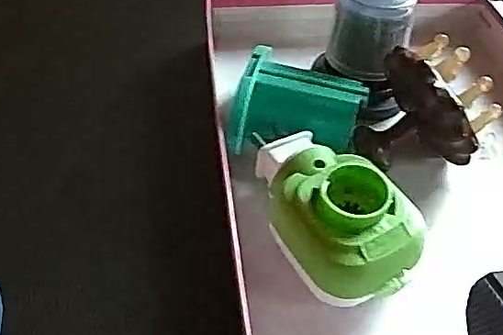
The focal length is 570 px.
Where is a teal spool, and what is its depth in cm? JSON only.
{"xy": [297, 104], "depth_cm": 26.5}
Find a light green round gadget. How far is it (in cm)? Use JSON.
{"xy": [352, 218], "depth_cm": 19.9}
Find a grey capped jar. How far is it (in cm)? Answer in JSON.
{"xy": [371, 30], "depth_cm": 27.8}
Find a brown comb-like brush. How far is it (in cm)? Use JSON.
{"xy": [435, 108], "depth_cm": 24.6}
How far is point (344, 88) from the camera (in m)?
0.266
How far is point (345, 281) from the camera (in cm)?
19.8
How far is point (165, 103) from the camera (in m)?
0.315
